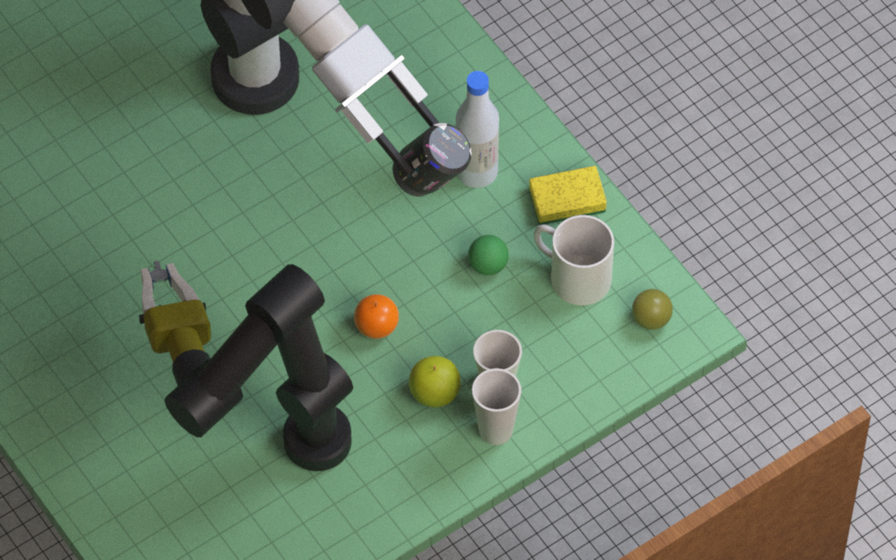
Input: How far away from the viewer does the jar located at (433, 159) sit?
Output: around 517 centimeters
Input: What distance is pixel (580, 247) from the camera at?
Output: around 554 centimeters
Input: What's the as-the-crow-flies distance from the sponge located at (567, 194) to pixel (785, 441)?
Output: around 78 centimeters
Input: What's the z-distance of pixel (517, 352) from the camera?
Output: around 540 centimeters
